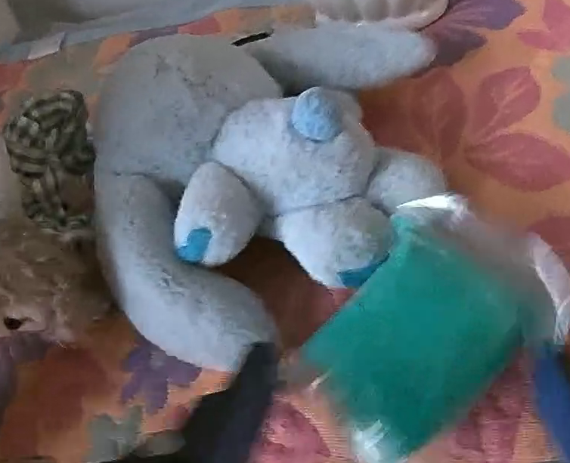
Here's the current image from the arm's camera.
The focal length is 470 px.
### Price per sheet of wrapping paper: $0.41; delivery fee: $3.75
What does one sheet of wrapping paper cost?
One sheet of wrapping paper costs $0.41.

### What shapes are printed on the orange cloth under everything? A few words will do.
Leaves and flowers

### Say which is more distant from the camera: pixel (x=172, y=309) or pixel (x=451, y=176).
Pixel (x=451, y=176)

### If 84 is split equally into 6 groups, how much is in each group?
Each group has 14.

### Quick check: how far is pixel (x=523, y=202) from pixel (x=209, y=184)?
Approx. 9.8 centimeters

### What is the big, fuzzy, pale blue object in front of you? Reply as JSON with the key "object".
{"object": "plush toy"}

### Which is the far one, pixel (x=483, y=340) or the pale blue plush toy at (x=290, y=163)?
The pale blue plush toy at (x=290, y=163)

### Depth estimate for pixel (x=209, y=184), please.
Approx. 13.2 centimeters

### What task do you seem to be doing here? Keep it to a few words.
Moving a green packet

